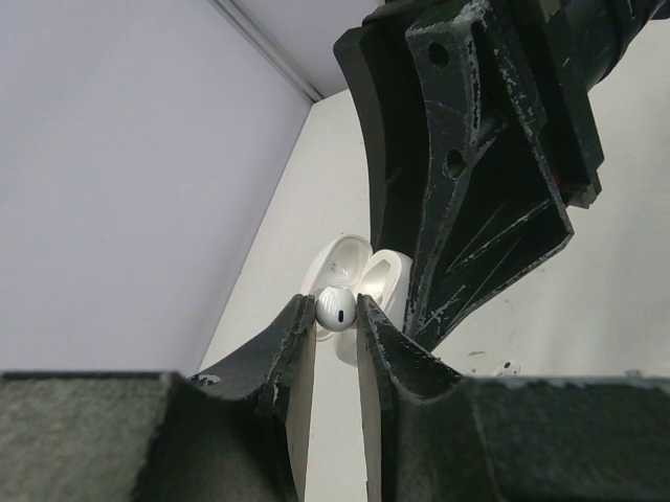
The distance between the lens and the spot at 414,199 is 0.174 metres.
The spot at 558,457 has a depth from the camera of 0.030 metres.
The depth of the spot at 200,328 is 0.715 metres.
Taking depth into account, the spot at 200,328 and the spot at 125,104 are 0.386 metres apart.
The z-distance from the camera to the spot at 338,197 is 0.651 metres.
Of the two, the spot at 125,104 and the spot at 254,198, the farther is the spot at 254,198.
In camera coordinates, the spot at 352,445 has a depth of 0.424 metres.
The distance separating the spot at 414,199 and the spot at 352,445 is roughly 0.334 metres.
